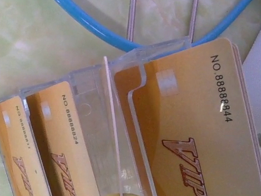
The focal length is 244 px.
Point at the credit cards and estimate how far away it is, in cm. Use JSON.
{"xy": [197, 147], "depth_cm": 9.5}
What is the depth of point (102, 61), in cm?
18.7
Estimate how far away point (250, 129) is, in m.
0.084
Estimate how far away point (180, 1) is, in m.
0.202
